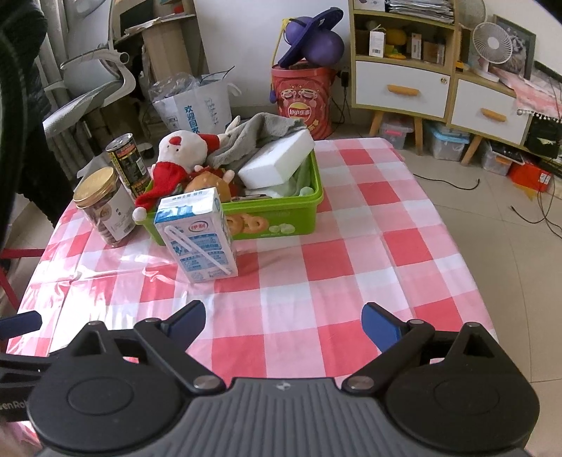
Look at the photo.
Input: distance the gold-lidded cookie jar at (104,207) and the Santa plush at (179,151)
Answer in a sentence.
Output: Taking depth into account, the gold-lidded cookie jar at (104,207) and the Santa plush at (179,151) are 14.5 centimetres apart.
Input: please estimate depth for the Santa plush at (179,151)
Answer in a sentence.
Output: The Santa plush at (179,151) appears at a camera distance of 31.0 centimetres.
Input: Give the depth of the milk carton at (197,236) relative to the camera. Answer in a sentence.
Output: The milk carton at (197,236) is at a depth of 25.3 centimetres.
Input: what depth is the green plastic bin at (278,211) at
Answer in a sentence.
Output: The green plastic bin at (278,211) lies at roughly 30.6 centimetres from the camera.
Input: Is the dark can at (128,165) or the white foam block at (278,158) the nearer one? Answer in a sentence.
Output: Comparing the dark can at (128,165) with the white foam block at (278,158), the nearer to the camera is the white foam block.
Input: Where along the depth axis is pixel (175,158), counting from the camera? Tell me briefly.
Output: The z-distance from the camera to pixel (175,158) is 30.9 centimetres.
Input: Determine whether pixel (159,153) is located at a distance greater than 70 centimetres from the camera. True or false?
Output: false
